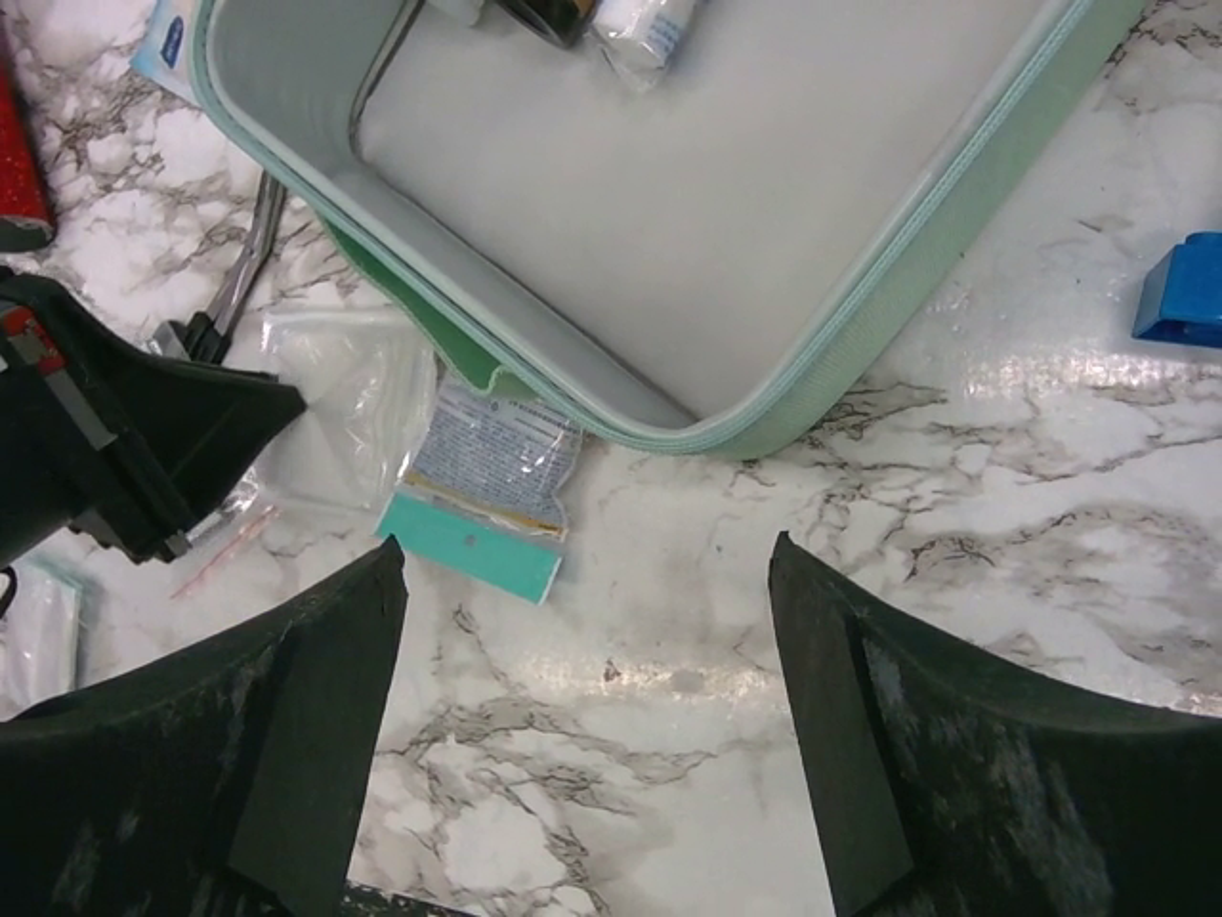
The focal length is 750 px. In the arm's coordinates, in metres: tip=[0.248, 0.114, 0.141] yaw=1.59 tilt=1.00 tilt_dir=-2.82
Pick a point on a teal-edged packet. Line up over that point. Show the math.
Teal-edged packet: pixel (487, 488)
Where the gripper would land: (751, 536)
Gap right in the picture ≈ -0.097 m
Gap up in the picture ≈ 0.019 m
Picture right, in the arm's axes = (cos(yaw), sin(yaw)) = (cos(1.59), sin(1.59)) = (-0.019, 1.000)
Picture up, in the arm's axes = (-sin(yaw), cos(yaw)) = (-1.000, -0.019)
Move = gap right × picture right + gap up × picture up = -0.097 × (-0.019, 1.000) + 0.019 × (-1.000, -0.019) = (-0.017, -0.097) m
Target = tip + move = (0.248, 0.114) + (-0.017, -0.097) = (0.231, 0.017) m
Distance to move = √((-0.017)² + (-0.097)²) = 0.098 m
Lined up before moving (within 0.02 m)? 0.098 ≥ 0.02, so no
